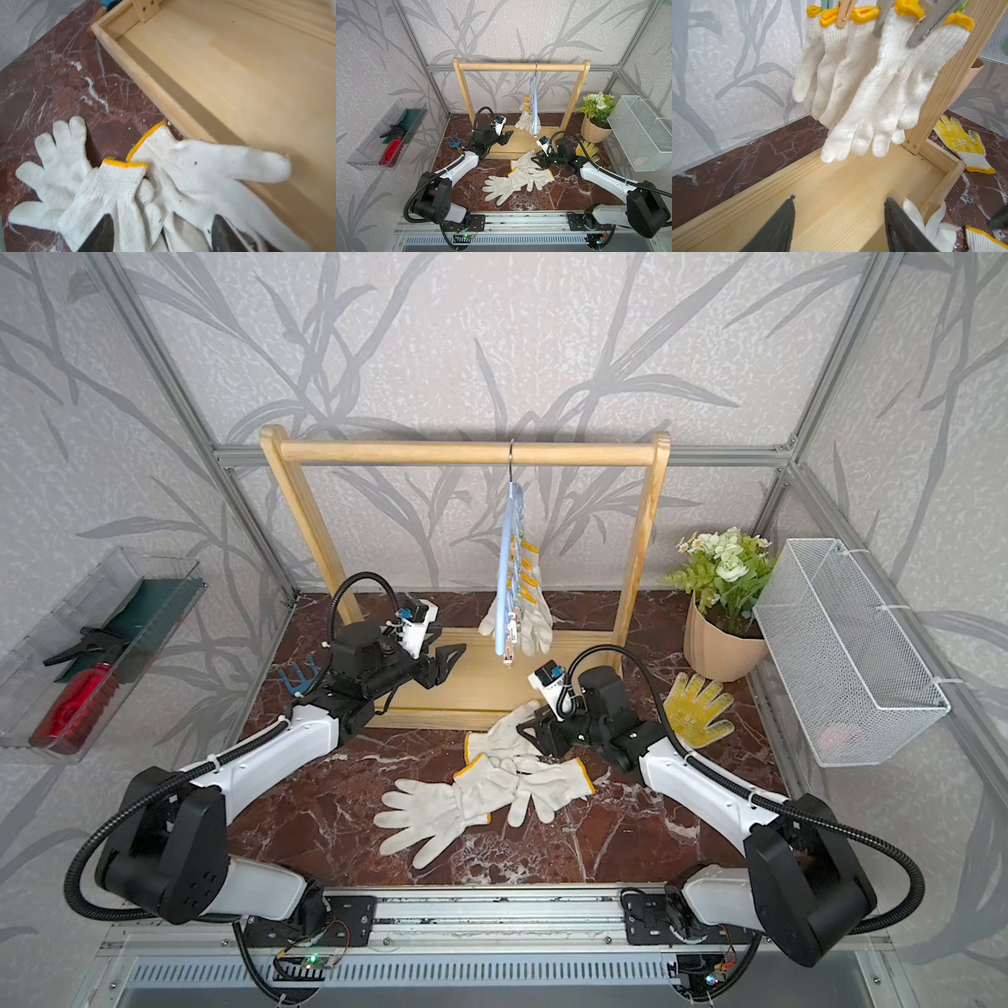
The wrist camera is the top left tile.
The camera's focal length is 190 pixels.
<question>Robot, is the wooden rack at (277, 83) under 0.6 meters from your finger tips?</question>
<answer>yep</answer>
